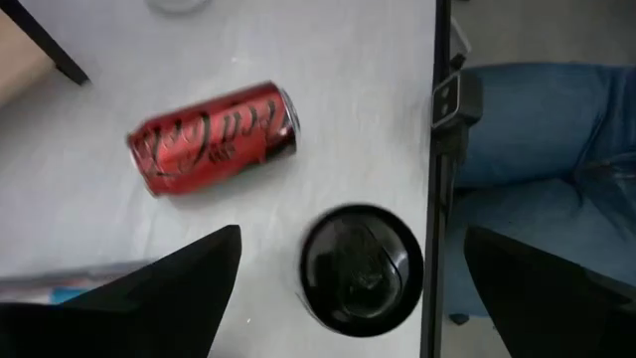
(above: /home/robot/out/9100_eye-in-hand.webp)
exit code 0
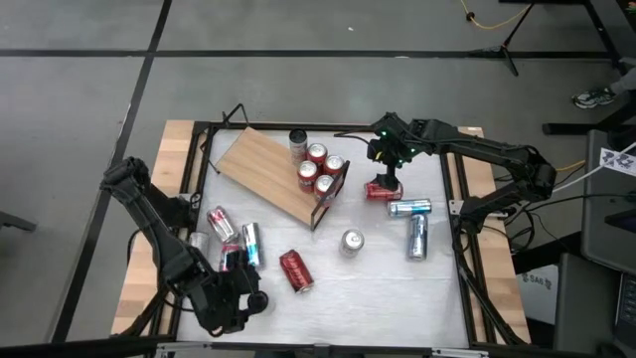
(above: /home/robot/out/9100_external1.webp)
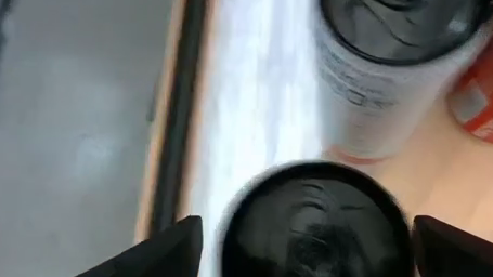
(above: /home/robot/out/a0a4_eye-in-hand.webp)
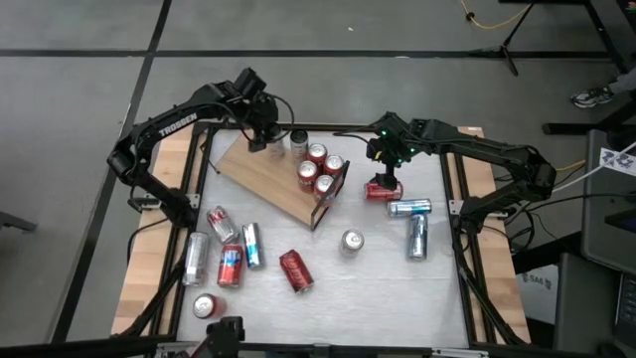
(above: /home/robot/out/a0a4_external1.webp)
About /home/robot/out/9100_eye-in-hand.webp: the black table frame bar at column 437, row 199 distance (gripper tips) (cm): 23.1
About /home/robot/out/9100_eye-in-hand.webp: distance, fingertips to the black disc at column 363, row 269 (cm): 3.3
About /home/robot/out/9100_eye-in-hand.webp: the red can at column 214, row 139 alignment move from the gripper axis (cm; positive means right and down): -8.5, -0.6
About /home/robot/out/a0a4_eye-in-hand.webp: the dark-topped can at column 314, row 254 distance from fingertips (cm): 1.5
